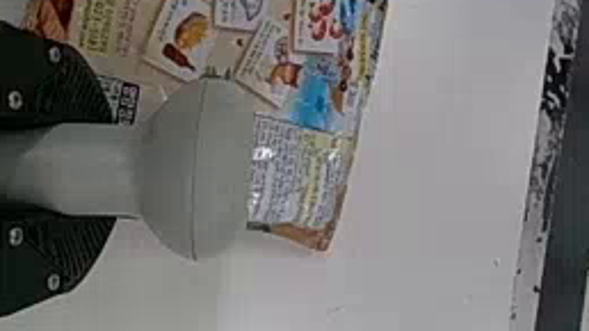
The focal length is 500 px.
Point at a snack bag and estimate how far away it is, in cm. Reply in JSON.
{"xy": [176, 3], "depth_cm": 23.9}
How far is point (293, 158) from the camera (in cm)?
28.9
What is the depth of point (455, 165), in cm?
42.3
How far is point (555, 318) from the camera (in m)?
1.876
